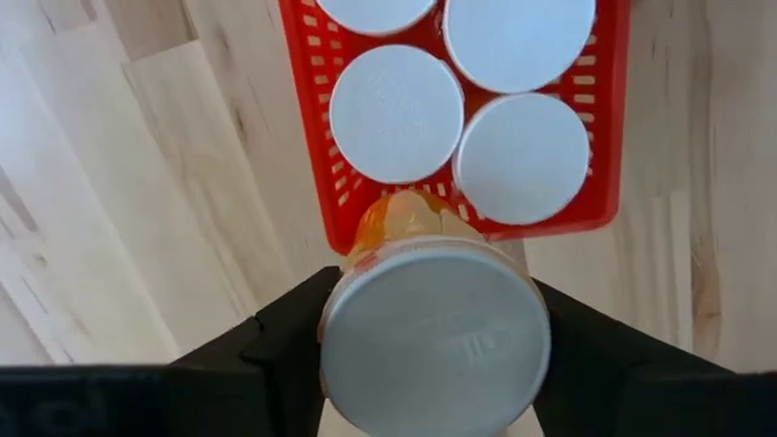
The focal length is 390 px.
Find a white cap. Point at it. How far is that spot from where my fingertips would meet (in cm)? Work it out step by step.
Where the fingertips would meet: pixel (427, 290), depth ≈ 11.0 cm
White cap: pixel (516, 40), depth ≈ 11.9 cm
Ahead = object depth − fingertip depth = 11.9 − 11.0 = 0.9 cm
Right of the fingertips ≈ 2.8 cm
Down from the fingertips ≈ -7.4 cm
Distance = √(ahead² + right² + down²) = √(0.9² + 2.8² + (-7.4)²) = 8.0 cm
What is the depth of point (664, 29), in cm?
17.8
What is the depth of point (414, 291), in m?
0.07
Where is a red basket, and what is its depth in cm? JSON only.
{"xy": [324, 46], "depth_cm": 14.8}
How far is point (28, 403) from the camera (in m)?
0.03
